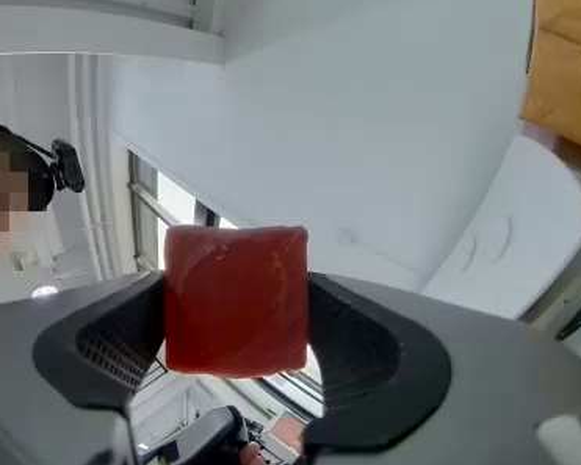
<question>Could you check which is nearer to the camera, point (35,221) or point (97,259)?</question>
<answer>point (35,221)</answer>
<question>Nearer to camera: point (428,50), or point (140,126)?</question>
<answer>point (428,50)</answer>
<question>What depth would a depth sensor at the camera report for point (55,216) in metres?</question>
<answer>2.69</answer>
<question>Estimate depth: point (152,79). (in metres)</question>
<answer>1.66</answer>
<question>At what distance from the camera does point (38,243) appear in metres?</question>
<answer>2.66</answer>
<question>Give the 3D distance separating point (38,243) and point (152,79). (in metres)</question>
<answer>3.47</answer>
